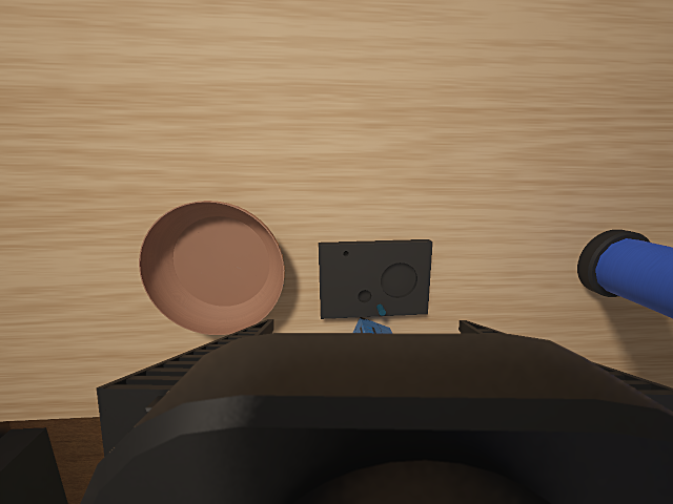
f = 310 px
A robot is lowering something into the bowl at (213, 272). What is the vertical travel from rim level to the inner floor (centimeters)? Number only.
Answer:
3
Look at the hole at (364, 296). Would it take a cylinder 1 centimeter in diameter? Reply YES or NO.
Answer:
YES
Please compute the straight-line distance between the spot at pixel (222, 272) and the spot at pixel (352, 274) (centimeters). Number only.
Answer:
16
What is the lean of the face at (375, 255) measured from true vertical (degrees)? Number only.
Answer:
90
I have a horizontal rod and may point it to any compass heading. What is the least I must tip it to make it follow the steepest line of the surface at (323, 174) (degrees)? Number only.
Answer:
0
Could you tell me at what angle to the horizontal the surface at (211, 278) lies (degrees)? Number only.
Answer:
0
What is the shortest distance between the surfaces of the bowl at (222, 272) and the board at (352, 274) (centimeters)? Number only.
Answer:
4
